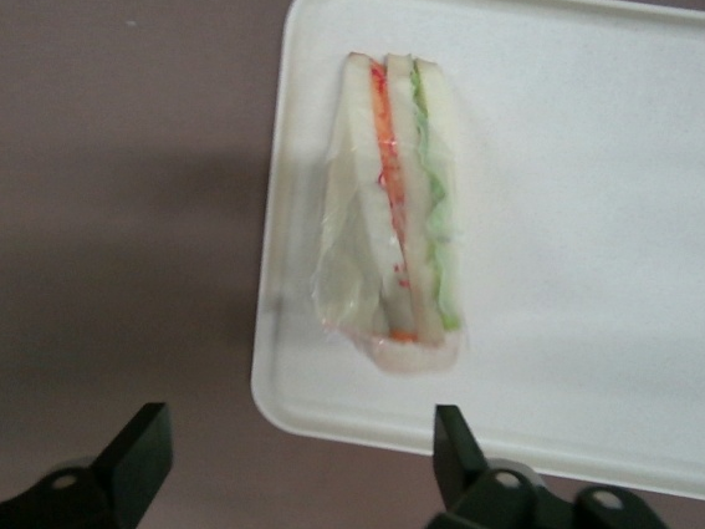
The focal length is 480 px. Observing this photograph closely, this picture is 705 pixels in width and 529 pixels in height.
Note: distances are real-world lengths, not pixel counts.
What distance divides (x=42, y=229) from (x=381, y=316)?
0.21 metres

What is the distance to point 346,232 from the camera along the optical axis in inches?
10.74

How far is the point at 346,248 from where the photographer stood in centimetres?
27.6

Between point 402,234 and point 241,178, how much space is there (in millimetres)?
96

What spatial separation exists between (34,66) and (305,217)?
0.556ft

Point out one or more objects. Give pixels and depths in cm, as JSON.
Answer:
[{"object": "tray", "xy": [587, 203], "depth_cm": 26.5}]

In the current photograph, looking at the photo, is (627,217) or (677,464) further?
(677,464)

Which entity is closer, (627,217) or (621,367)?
(627,217)

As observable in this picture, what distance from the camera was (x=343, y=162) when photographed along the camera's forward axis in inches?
10.26

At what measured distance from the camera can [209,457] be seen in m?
0.33

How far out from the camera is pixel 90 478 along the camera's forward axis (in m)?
0.11

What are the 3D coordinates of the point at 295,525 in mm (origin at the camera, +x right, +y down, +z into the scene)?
(-41, 189, 348)

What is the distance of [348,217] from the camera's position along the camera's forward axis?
0.885 feet

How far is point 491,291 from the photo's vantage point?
0.929 ft

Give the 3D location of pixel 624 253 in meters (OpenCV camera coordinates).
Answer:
(0.153, -0.006, 0.272)

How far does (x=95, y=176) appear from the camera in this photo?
0.901 ft

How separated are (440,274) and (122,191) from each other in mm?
191

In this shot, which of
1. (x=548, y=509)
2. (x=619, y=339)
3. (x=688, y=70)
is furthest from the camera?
(x=619, y=339)
